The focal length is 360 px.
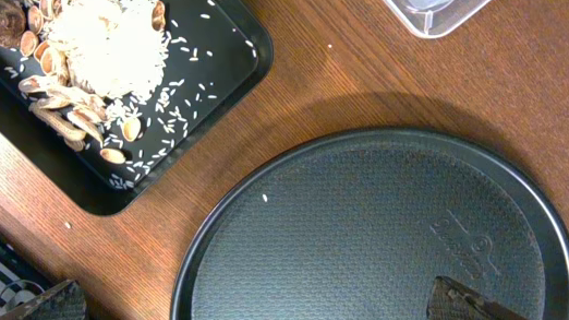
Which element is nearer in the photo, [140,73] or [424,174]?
[140,73]

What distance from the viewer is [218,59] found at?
0.284 meters

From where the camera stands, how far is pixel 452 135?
30.0 cm

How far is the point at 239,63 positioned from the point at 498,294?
0.321 m

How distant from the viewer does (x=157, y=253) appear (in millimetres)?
310

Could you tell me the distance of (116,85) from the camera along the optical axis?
0.277 metres

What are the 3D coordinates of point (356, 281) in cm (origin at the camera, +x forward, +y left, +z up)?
(32.9, -6.7, -11.2)

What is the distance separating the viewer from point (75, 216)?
0.298 m

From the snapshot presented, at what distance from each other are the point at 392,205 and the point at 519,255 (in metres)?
0.132

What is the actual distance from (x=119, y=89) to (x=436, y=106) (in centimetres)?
26.3

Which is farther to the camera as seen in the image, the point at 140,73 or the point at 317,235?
the point at 317,235

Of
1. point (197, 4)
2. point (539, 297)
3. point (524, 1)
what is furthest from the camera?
point (539, 297)

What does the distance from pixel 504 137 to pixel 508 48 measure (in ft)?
0.241

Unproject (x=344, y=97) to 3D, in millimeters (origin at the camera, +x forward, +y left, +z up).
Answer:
(301, -50, 51)

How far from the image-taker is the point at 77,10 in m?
0.265

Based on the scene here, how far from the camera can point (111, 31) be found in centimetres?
26.9

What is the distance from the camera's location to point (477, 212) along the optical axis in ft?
1.070

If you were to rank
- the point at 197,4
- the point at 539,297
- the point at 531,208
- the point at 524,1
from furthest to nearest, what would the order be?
the point at 539,297
the point at 531,208
the point at 524,1
the point at 197,4

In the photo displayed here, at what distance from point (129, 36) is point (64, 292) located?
240 mm

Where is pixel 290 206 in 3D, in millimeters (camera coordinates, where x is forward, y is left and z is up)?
(310, -5, -41)

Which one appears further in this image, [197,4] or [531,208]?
[531,208]

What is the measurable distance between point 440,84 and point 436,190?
0.091 m

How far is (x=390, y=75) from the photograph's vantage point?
0.301 metres
